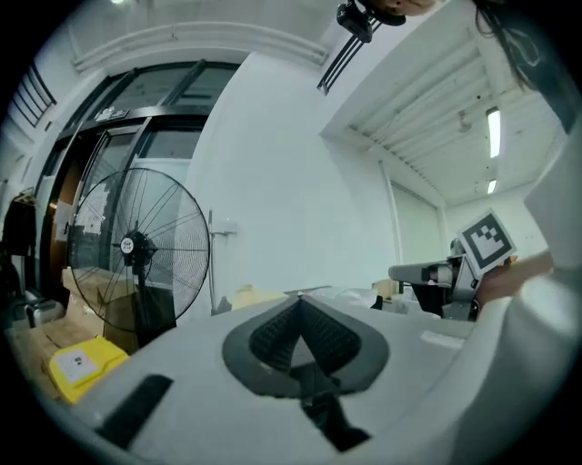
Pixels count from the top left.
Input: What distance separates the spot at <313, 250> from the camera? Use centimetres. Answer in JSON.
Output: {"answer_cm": 108.9}
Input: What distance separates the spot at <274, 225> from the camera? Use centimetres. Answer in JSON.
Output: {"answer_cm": 100.2}
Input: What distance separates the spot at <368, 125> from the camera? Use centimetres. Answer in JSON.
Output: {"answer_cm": 141.0}
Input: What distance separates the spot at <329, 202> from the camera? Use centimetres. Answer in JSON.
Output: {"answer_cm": 124.0}
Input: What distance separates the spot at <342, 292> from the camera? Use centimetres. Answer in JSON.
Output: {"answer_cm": 38.1}
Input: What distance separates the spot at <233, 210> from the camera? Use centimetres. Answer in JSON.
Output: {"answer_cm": 90.9}
